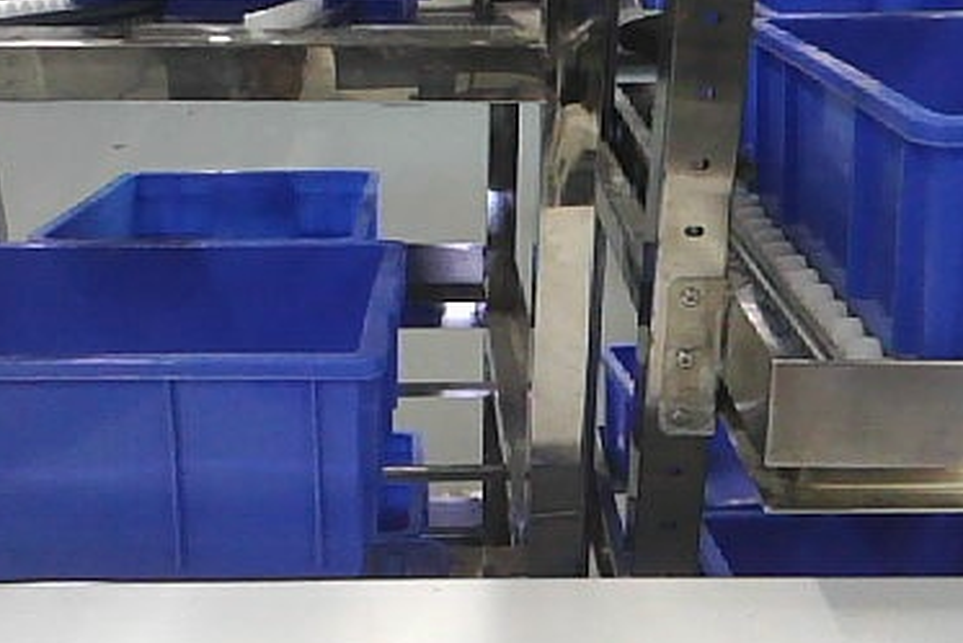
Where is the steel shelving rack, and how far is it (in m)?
(804, 429), 0.772 m
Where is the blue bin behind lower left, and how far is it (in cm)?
(205, 202), 161.6 cm
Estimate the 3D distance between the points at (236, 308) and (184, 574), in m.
0.335
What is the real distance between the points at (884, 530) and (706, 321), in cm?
62.3
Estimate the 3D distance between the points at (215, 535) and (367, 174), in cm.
77.8
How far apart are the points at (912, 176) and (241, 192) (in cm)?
101.7
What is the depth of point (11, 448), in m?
0.895
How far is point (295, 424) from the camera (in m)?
0.892
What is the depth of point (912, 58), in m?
1.172
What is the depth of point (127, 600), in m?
0.826
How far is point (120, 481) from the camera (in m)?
0.898
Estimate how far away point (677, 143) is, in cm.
83.4
